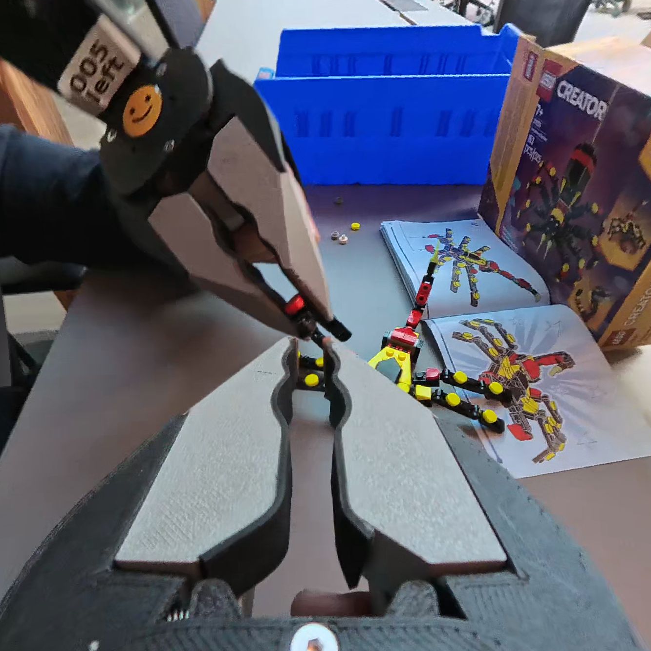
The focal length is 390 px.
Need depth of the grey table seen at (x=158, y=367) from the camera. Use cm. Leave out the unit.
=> 27
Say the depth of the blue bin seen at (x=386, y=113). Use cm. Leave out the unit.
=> 42
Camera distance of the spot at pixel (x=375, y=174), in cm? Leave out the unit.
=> 46
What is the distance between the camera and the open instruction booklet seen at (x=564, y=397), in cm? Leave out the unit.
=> 25
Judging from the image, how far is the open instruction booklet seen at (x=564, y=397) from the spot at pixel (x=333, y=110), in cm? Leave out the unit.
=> 33
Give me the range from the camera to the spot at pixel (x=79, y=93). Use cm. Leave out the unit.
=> 20
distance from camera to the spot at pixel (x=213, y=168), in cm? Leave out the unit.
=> 19
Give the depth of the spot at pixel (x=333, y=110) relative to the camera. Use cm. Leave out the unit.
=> 42
